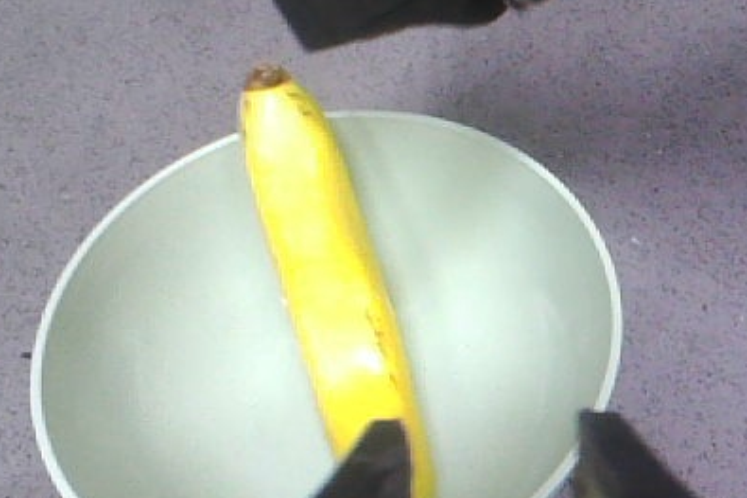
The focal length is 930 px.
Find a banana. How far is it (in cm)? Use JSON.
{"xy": [328, 290], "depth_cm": 34.6}
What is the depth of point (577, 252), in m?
0.335
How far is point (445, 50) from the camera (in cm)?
54.0
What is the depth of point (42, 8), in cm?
56.0
